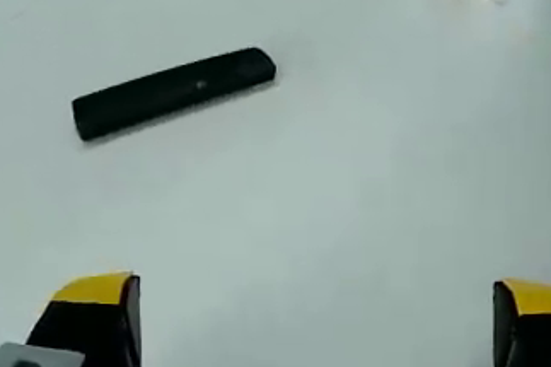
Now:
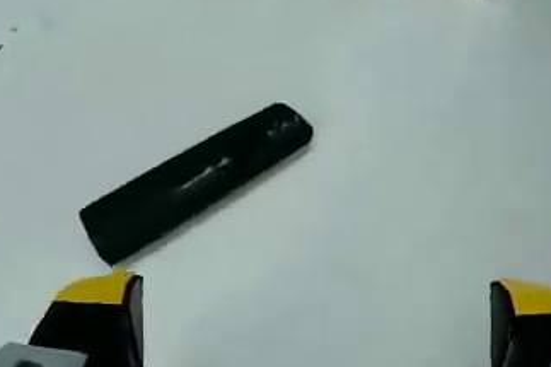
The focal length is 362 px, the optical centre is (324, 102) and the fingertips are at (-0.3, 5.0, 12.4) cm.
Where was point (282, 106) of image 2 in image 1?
[261, 54]
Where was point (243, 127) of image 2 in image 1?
[220, 60]
